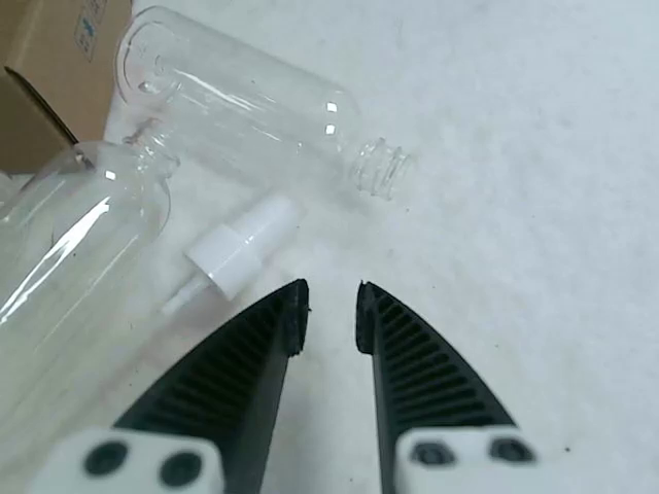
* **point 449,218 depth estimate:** 182 mm
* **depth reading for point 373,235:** 180 mm
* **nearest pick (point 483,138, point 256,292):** Point 256,292
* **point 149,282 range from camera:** 174 mm
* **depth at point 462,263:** 173 mm
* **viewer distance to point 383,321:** 122 mm
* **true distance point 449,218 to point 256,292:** 79 mm
